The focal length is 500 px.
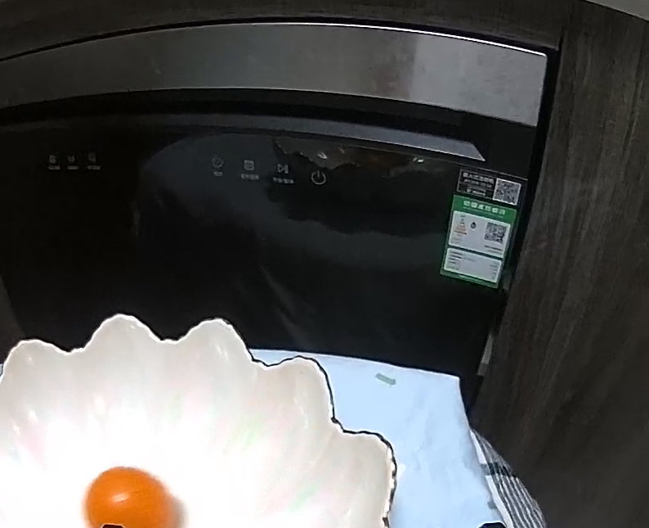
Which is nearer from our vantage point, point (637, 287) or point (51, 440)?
point (51, 440)

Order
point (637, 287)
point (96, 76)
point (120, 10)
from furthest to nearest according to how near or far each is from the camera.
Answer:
point (96, 76)
point (120, 10)
point (637, 287)

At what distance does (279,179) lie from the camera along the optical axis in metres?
0.380

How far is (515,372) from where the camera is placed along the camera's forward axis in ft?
1.282

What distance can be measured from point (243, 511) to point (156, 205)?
11.28 inches

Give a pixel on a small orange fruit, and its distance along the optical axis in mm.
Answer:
(129,505), 215 mm

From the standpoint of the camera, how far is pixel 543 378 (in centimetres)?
38.3

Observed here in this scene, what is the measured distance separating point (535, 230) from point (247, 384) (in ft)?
0.716

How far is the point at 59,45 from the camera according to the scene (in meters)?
0.372

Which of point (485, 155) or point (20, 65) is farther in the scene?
point (20, 65)

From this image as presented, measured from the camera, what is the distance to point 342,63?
1.036 feet

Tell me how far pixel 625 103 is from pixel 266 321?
34.9 cm

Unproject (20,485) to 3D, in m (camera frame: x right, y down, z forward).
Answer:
(-0.180, 0.119, 0.236)

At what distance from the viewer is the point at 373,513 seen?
7.62 inches

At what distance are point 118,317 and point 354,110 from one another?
0.663ft

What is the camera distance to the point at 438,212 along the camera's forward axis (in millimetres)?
349

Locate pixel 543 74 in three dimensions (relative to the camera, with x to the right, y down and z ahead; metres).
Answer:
(0.130, -0.123, 0.274)

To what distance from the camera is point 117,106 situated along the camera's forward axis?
39.0 centimetres
